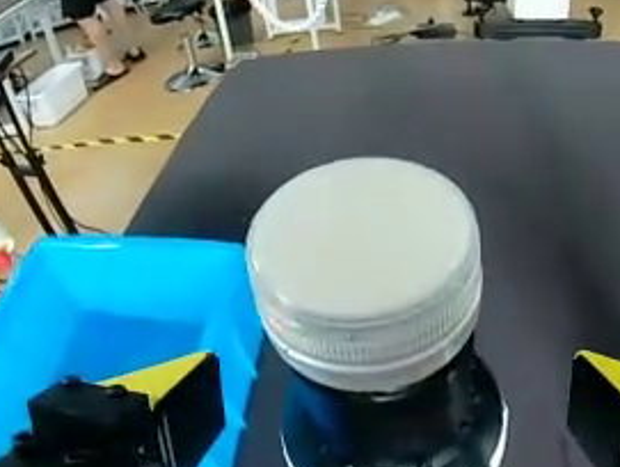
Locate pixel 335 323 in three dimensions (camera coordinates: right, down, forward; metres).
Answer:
(0.003, 0.013, 0.069)

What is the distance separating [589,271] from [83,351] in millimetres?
360

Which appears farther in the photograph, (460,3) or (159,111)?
(460,3)

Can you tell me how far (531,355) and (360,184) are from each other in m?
0.225

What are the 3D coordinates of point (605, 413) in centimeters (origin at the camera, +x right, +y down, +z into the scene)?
(5.6, 3.8, 7.9)

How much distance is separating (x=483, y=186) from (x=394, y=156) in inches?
3.45

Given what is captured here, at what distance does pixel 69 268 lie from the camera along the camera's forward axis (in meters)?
0.317

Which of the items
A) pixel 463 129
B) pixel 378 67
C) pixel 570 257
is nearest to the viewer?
pixel 570 257

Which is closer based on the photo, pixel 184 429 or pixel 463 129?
pixel 184 429

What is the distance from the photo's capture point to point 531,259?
309mm

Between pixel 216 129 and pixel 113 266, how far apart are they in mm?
252

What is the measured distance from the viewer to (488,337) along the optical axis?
0.276 metres

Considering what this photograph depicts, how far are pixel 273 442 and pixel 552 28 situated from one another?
7.814ft

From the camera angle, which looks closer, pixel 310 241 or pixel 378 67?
pixel 310 241

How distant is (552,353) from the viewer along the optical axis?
0.837ft

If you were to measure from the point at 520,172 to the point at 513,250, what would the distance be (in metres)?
0.090

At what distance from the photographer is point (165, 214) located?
42.5 centimetres

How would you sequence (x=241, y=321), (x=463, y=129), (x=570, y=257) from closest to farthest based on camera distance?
(x=241, y=321)
(x=570, y=257)
(x=463, y=129)

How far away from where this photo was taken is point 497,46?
0.550 metres

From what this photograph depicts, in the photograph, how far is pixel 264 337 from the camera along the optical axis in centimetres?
30.8

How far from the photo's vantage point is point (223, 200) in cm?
42.4

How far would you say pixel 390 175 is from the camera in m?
0.086

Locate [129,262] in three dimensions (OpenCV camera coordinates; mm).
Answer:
(-117, 20, 296)
